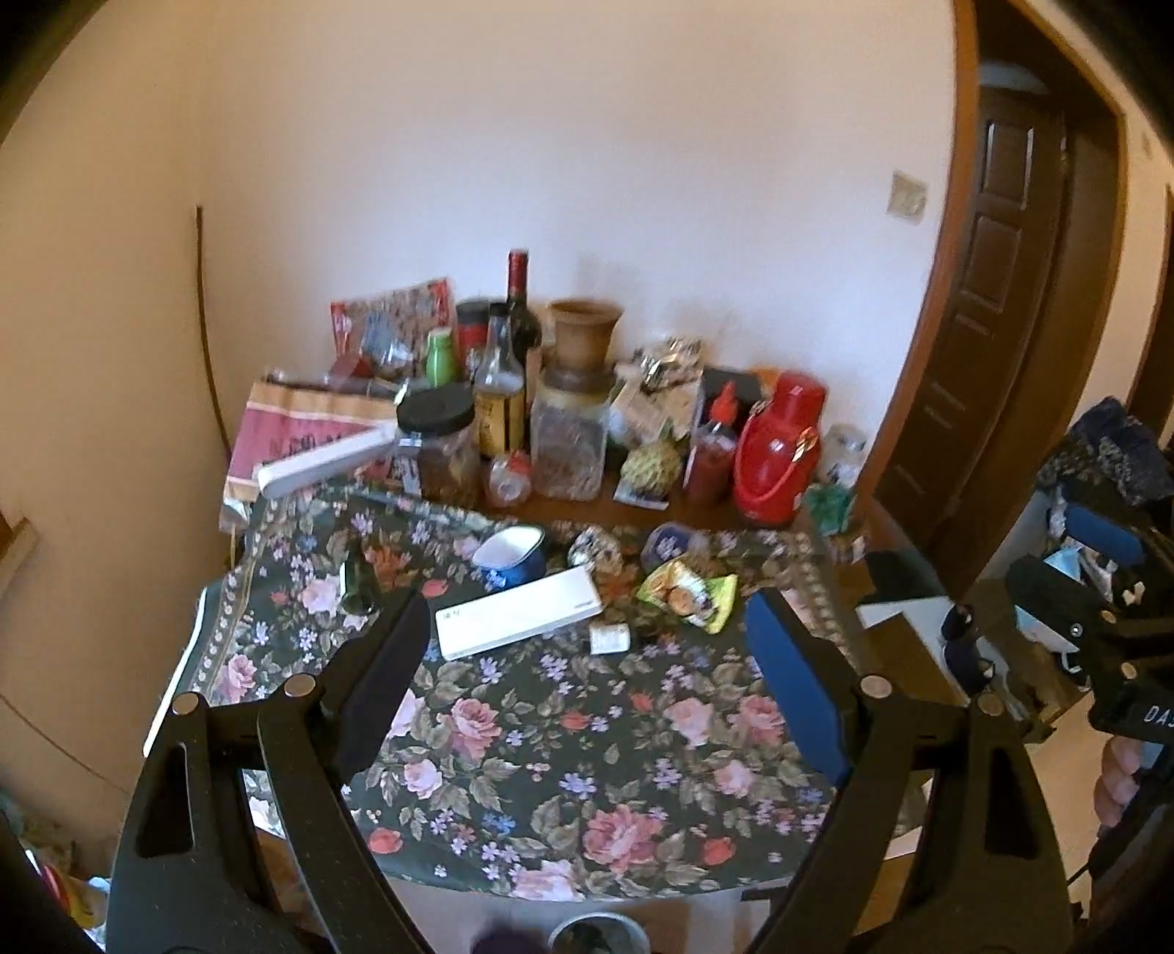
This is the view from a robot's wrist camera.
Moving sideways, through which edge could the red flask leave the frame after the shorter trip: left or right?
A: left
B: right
B: right

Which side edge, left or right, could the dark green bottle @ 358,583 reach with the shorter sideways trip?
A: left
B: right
A: left

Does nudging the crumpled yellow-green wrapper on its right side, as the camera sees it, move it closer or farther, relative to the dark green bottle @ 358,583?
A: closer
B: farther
A: closer

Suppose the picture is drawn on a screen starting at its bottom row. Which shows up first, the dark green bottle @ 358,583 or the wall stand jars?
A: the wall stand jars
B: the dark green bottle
B: the dark green bottle

